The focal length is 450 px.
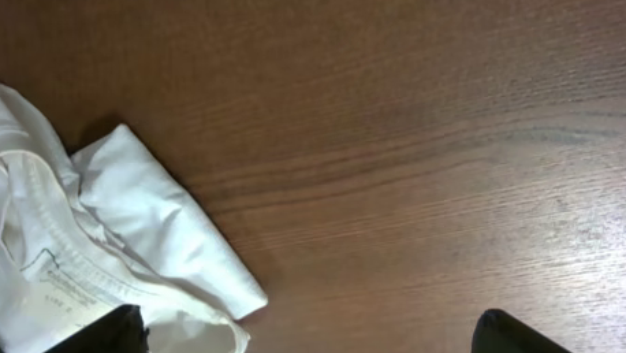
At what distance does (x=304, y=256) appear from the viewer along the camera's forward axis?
0.28 metres

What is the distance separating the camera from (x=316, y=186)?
0.27 meters

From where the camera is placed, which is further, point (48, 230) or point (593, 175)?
point (48, 230)

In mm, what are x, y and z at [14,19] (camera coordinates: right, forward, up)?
(-173, 251, 91)

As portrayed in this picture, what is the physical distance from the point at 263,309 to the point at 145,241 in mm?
91

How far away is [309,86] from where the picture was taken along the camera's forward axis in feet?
0.80

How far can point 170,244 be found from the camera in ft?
0.90

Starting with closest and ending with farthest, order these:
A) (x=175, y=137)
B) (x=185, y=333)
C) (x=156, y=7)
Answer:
(x=156, y=7), (x=175, y=137), (x=185, y=333)

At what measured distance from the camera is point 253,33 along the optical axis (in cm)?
23.7

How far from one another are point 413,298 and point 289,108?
0.475ft

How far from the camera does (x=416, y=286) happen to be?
282mm

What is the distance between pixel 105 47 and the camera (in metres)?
0.25

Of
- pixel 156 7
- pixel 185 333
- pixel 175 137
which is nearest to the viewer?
pixel 156 7

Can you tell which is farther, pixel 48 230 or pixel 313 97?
pixel 48 230

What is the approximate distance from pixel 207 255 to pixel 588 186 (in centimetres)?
22.5

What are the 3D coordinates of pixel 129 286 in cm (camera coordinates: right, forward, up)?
(-11.5, 27.7, -6.9)

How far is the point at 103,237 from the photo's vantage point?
0.27 m

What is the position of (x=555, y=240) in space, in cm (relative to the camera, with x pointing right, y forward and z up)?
(14.1, 25.9, -3.7)

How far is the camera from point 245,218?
0.917ft

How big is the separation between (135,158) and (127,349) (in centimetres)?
19.5

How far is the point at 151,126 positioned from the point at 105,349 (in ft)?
0.67

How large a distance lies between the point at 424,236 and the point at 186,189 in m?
0.15

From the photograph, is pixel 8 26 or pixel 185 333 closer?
pixel 8 26
